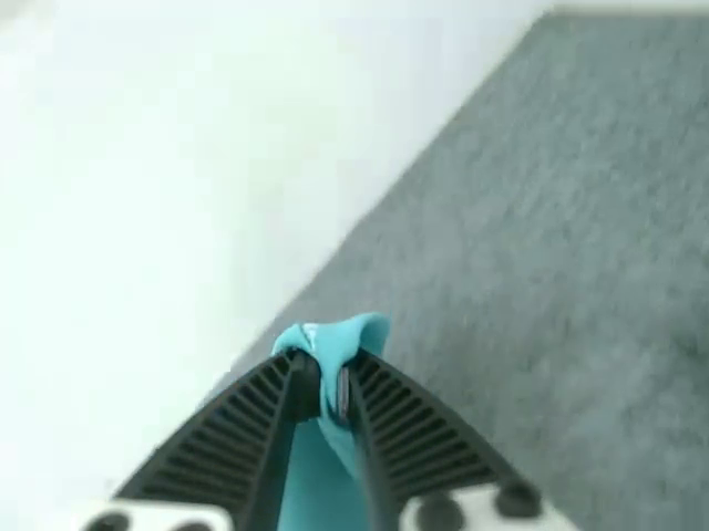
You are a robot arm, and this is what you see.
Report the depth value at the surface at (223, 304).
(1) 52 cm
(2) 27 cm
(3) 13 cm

1

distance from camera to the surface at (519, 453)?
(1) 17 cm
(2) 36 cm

2

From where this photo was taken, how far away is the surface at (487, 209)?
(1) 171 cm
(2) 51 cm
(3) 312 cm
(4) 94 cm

2

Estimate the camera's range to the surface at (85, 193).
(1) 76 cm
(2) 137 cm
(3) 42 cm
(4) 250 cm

3

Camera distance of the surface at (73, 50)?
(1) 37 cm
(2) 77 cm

1

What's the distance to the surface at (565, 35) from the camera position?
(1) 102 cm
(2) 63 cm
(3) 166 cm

2

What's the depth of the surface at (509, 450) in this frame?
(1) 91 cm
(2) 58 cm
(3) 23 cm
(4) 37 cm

4

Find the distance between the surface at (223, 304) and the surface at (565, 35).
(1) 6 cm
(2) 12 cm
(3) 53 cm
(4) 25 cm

3

